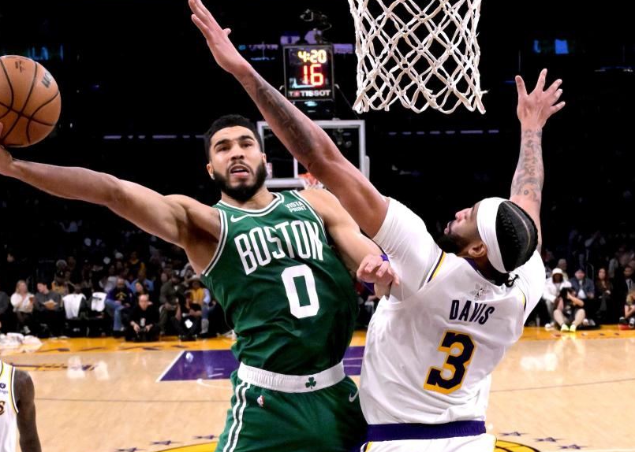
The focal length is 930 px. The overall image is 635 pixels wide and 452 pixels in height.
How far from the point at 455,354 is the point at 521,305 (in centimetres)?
31

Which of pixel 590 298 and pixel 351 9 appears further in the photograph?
pixel 590 298

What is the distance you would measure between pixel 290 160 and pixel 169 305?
400 centimetres

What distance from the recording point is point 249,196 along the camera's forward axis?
3.86 meters

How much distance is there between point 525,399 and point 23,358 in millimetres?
7675

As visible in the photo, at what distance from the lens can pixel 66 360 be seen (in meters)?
13.5

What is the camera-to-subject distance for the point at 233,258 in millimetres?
3688

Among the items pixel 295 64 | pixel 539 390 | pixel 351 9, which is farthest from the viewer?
pixel 295 64

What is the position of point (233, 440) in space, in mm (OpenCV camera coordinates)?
(-320, 816, 3525)

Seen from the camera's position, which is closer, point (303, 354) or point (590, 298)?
point (303, 354)

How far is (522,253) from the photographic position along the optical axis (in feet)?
9.81

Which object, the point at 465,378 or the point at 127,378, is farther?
the point at 127,378

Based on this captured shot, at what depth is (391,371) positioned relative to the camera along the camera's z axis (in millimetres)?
3207

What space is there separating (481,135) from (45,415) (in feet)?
54.7

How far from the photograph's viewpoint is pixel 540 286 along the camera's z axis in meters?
3.50

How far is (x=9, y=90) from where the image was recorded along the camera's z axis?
3.39m

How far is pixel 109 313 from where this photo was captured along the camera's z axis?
1641 centimetres

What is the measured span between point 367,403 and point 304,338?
434 millimetres

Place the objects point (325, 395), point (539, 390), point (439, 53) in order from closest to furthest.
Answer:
1. point (325, 395)
2. point (539, 390)
3. point (439, 53)

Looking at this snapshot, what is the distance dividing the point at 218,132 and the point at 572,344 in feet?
36.3

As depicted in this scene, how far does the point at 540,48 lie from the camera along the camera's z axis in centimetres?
2195

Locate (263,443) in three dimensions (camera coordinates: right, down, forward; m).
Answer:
(-0.20, 0.82, 3.50)

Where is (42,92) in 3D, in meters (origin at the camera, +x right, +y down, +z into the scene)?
(-1.05, -0.51, 3.58)
